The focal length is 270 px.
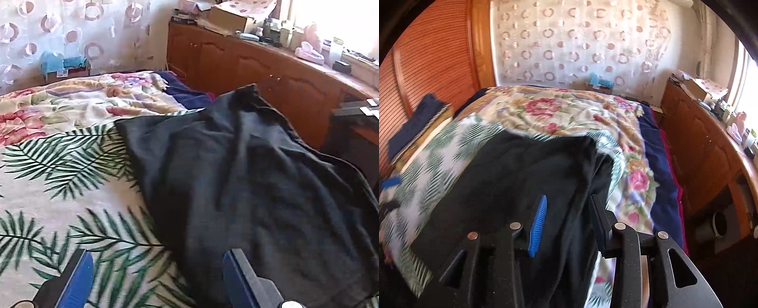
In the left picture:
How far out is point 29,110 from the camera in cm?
96.7

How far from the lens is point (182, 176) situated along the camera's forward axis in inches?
11.69

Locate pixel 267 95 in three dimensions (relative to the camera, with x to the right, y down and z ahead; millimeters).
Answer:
(463, -353, 1558)

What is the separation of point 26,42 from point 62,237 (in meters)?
1.89

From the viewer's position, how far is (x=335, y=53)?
1428 mm

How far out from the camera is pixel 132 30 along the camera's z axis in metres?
1.96

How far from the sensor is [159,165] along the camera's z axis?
0.31 m

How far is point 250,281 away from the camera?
0.289ft

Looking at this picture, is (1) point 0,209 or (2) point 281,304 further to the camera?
(1) point 0,209

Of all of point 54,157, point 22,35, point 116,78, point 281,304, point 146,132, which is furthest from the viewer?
point 22,35

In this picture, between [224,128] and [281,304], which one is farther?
[224,128]

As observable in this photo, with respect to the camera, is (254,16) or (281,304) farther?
(254,16)

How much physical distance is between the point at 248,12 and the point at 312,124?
94.3 cm

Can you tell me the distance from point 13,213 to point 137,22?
2047mm

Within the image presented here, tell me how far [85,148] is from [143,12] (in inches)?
77.24

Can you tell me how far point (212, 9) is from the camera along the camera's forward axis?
1.80 meters

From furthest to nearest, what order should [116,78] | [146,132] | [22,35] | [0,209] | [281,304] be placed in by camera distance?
1. [22,35]
2. [116,78]
3. [146,132]
4. [0,209]
5. [281,304]

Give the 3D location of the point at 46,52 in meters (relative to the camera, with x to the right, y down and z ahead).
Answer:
(-0.992, -0.766, 1.682)

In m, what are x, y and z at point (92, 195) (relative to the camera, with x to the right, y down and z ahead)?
(-0.098, 0.041, 0.262)

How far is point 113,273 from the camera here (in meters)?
0.19

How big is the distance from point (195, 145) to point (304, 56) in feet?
4.57

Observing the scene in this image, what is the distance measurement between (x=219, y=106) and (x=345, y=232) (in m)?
0.26

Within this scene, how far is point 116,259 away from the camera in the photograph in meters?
0.20
